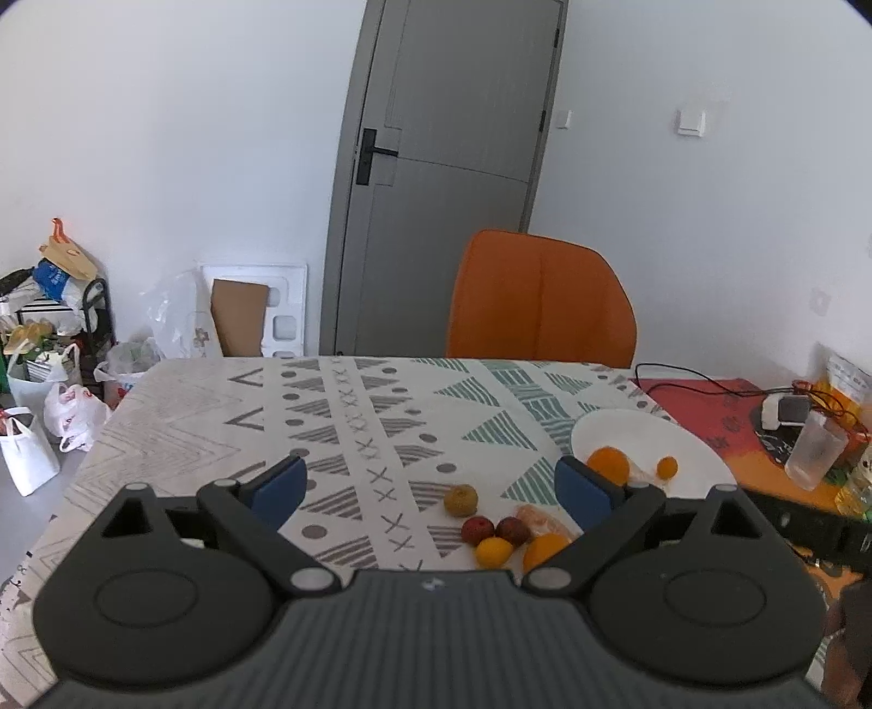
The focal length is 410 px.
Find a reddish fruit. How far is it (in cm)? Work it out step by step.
Location: (477, 530)
Edge pixels: (461, 539), (490, 521)
Size in pixels = sqrt((490 - 461)^2 + (539 - 521)^2) = 34 px
Physical size: about 2.5 cm
Distance from the camera = focal length * physical size / size in pixels = 410 * 2.5 / 34 = 30.1 cm
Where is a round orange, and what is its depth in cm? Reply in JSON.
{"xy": [543, 547], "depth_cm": 25.6}
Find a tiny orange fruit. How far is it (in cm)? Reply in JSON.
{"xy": [495, 550], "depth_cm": 26.6}
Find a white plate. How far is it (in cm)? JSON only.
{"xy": [640, 434], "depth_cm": 42.4}
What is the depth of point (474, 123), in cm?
149.1
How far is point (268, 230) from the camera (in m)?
1.473
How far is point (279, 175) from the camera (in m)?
1.386
